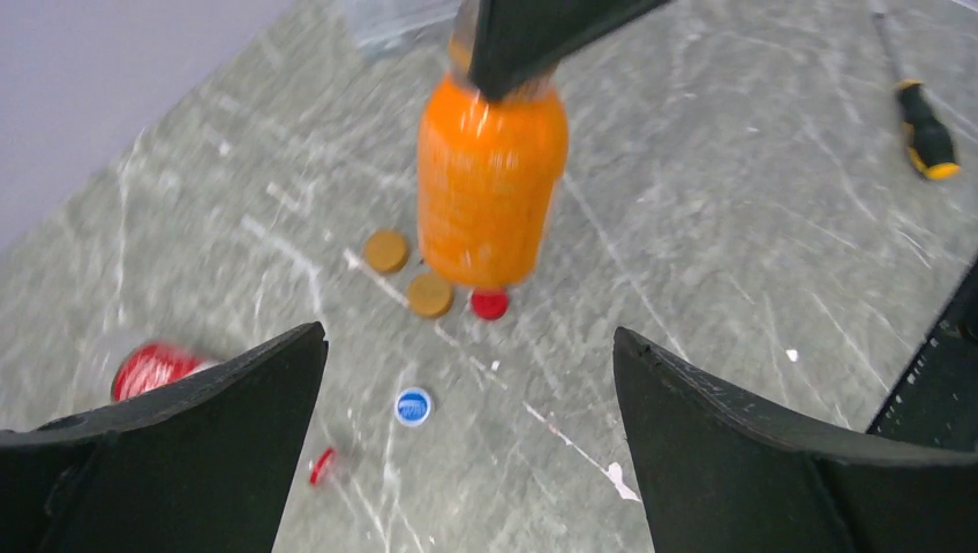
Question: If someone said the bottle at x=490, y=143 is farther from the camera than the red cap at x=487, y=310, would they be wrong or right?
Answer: wrong

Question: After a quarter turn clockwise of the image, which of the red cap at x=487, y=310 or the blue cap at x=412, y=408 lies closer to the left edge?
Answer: the blue cap

